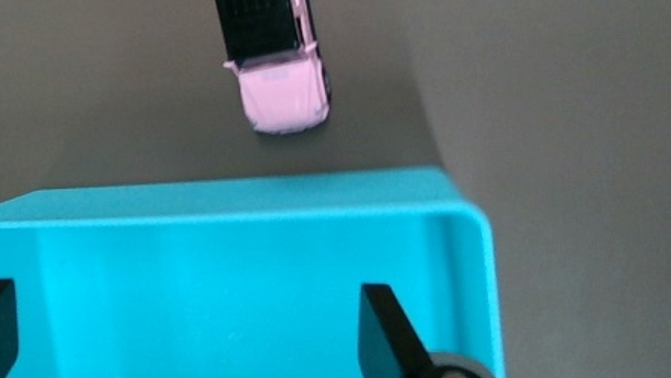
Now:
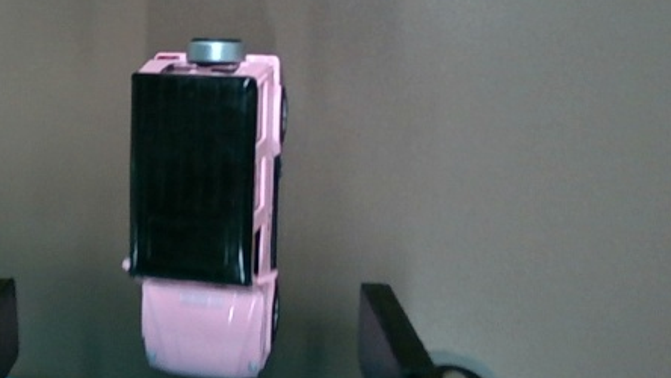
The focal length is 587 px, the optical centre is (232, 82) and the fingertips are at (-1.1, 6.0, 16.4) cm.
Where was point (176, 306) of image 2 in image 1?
[261, 82]
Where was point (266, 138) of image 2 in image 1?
out of view
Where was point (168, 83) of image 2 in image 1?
out of view
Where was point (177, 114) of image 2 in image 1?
out of view
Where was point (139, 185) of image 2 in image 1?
[221, 4]
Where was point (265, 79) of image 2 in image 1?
out of view
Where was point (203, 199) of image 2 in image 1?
[259, 1]
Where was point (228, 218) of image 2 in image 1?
[277, 8]
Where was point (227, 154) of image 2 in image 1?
out of view
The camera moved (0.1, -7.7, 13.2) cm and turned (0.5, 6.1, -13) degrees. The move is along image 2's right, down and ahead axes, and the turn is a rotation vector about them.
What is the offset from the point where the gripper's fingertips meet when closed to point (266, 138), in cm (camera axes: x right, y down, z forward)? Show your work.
In image 1: out of view, so can't triangulate
Estimated depth ≈ 19.4 cm
Right of the camera = (x − centre x) × depth / focal length = (266 − 232) × 19.4 / 587 = 1.1 cm
Down from the camera = (y − centre y) × depth / focal length = (138 − 82) × 19.4 / 587 = 1.9 cm
From the fingertips = (right, down, depth) − fingertips = (1.1, 1.9, 19.4) − (-1.1, 6.0, 16.4) = (2.2, -4.1, 3.0) cm
Between the fingers? no
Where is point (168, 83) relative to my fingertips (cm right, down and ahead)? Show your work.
In image 1: out of view, so can't triangulate
Estimated depth ≈ 18.7 cm
Right of the camera = (x − centre x) × depth / focal length = (168 − 232) × 18.7 / 587 = -2.0 cm
Down from the camera = (y − centre y) × depth / focal length = (83 − 82) × 18.7 / 587 = 0.0 cm
From the fingertips = (right, down, depth) − fingertips = (-2.0, 0.0, 18.7) − (-1.1, 6.0, 16.4) = (-0.9, -6.0, 2.3) cm
Between the fingers? no
